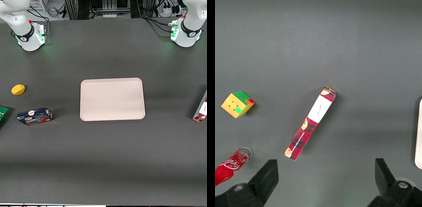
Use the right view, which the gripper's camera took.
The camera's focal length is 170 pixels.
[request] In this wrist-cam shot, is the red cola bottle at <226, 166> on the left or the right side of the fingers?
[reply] Left
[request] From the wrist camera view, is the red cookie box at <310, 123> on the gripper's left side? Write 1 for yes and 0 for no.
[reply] 1
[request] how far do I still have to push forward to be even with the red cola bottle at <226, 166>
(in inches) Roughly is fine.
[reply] 11 inches
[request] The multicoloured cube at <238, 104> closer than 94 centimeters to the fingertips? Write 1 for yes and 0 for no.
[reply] 1
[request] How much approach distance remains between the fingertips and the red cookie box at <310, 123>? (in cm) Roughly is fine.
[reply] 30 centimeters
